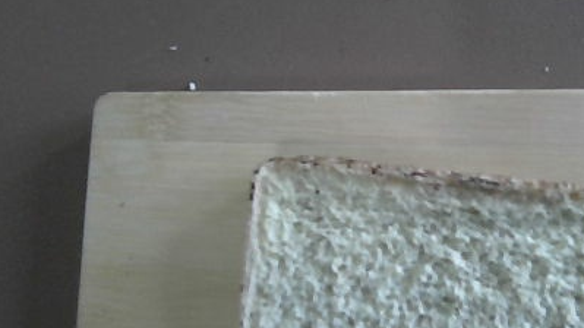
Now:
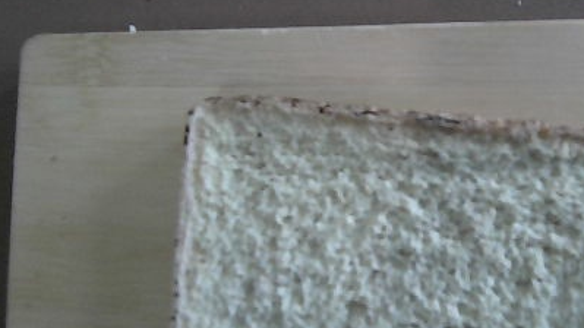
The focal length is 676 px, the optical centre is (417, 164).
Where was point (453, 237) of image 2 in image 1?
[492, 287]
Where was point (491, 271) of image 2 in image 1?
[527, 318]
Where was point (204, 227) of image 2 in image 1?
[266, 274]
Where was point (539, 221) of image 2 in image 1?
[571, 274]
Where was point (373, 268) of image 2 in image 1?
[420, 313]
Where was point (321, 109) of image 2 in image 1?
[373, 169]
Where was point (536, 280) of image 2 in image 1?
[568, 326]
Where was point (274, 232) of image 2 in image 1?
[330, 279]
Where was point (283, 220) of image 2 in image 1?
[338, 269]
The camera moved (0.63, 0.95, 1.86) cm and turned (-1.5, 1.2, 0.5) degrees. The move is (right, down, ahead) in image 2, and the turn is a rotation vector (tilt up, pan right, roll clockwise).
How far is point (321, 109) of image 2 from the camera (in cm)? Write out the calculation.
Same point in image 1: (373, 169)
Lens distortion: small
Without the rotation = (373, 169) rotated by (1.5, -1.2, -0.5) degrees = (359, 152)
Shift in y = 152 - 109 = 43 px
Pixels from centre = 152 - 164 = -12 px
Depth = (focal length × move down - pixels from centre × move ahead) / shift = (676 × 0.95 - (-12) × 1.86) / 43 = (642.2 - (-22.32)) / 43 = 664.52 / 43 = 15.5 cm
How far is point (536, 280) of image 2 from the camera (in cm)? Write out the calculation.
Same point in image 1: (568, 326)
Lens distortion: small
Without the rotation = (568, 326) rotated by (1.5, -1.2, -0.5) degrees = (554, 305)
Shift in y = 305 - 280 = 25 px
Pixels from centre = 305 - 164 = 141 px
Depth = (focal length × move down - pixels from centre × move ahead) / shift = (676 × 0.95 - 141 × 1.86) / 25 = (642.2 - 262.26) / 25 = 379.94 / 25 = 15.2 cm
